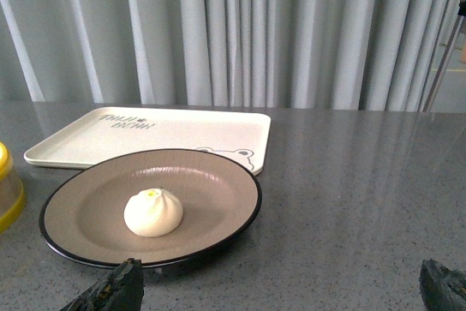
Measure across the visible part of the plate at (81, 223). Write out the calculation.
Real size ≈ 21.5 cm
Edges: (39, 218), (260, 198)
Size in the image = sqrt((260 - 39)^2 + (218 - 198)^2) = 222 px
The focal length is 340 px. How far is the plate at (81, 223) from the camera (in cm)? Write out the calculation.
Distance = focal length * real size / size in the image = 340 * 21.5 / 222 = 32.9 cm
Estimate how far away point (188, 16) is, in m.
0.684
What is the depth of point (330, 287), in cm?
31.3
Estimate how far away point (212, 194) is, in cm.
40.3
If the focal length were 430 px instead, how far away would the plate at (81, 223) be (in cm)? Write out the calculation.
Distance = focal length * real size / size in the image = 430 * 21.5 / 222 = 41.6 cm
